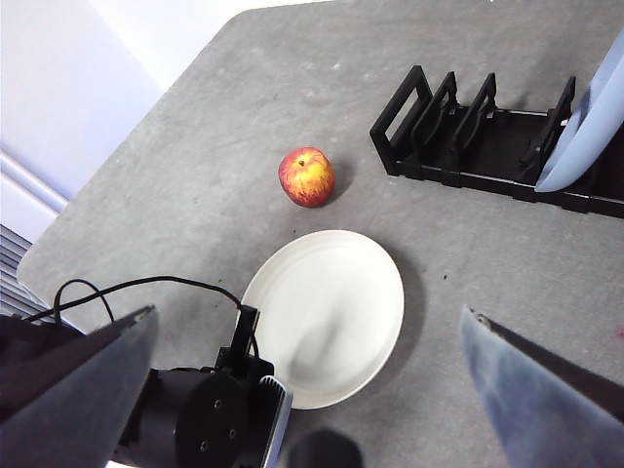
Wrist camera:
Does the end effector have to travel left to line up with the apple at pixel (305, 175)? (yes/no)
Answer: yes
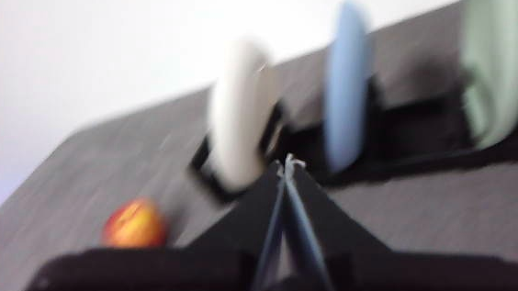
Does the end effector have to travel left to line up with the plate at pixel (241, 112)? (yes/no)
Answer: yes
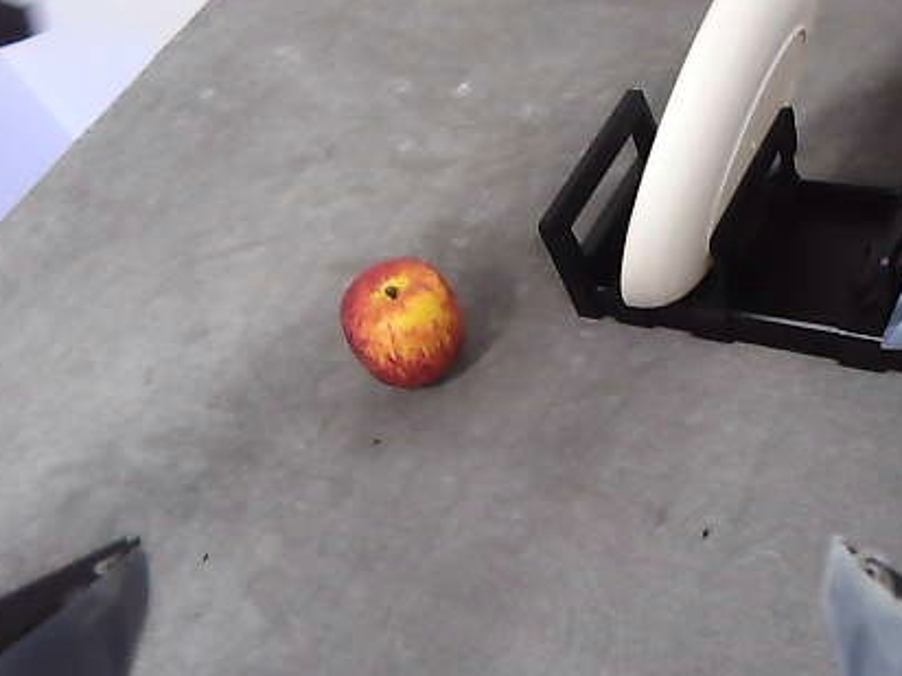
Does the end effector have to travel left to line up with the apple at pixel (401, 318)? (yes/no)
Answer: yes
